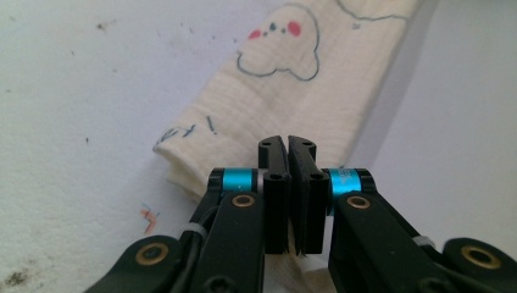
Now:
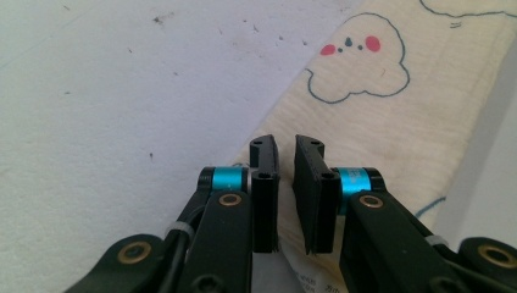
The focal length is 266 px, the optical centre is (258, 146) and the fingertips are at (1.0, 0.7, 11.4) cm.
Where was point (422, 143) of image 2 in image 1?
[331, 121]
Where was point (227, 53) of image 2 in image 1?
[164, 51]
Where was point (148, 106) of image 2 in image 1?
[87, 99]
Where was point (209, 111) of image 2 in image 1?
[143, 100]
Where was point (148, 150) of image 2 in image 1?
[84, 136]
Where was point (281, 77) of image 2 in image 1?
[211, 68]
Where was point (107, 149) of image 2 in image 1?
[45, 137]
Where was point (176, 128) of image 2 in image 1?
[112, 116]
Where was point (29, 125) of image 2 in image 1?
out of view
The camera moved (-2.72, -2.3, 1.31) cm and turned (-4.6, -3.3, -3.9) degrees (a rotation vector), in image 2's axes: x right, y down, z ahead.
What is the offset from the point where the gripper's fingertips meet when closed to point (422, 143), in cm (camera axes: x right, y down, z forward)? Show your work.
In image 1: (331, 121)
Lens distortion: small
Without the rotation = (331, 121) rotated by (4.6, 3.3, 3.9) degrees = (351, 104)
Shift in x = 351 − 422 = -71 px
Pixels from centre = 351 − 258 = 93 px
Depth = (focal length × move right − pixels from centre × move ahead) ÷ shift = (266 × (-2.72) − 93 × 1.31) ÷ (-71) = (-723.52 − 121.83) ÷ (-71) = -845.35 ÷ (-71) = 11.9 cm
Right of the camera = (x − centre x) × depth ÷ focal length = (422 − 258) × 11.9 ÷ 266 = 7.3 cm
Down from the camera = (y − centre y) × depth ÷ focal length = (143 − 146) × 11.9 ÷ 266 = -0.1 cm
Offset = (right, down, depth) − fingertips = (7.3, -0.1, 11.9) − (1.0, 0.7, 11.4) = (6.3, -0.8, 0.5) cm
If I closed now, would that point be between the fingertips? no
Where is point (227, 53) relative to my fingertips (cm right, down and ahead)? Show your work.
In image 1: (164, 51)
Lens distortion: small
Without the rotation = (164, 51) rotated by (4.6, 3.3, 3.9) degrees = (186, 22)
Shift in x = 186 − 227 = -41 px
Pixels from centre = 186 − 258 = -72 px
Depth = (focal length × move right − pixels from centre × move ahead) ÷ shift = (266 × (-2.72) − (-72) × 1.31) ÷ (-41) = (-723.52 − (-94.32)) ÷ (-41) = -629.2 ÷ (-41) = 15.3 cm
Right of the camera = (x − centre x) × depth ÷ focal length = (227 − 258) × 15.3 ÷ 266 = -1.8 cm
Down from the camera = (y − centre y) × depth ÷ focal length = (53 − 146) × 15.3 ÷ 266 = -5.3 cm
Offset = (right, down, depth) − fingertips = (-1.8, -5.3, 15.3) − (1.0, 0.7, 11.4) = (-2.8, -6.0, 3.9) cm
If I closed now, would that point be between the fingertips? no
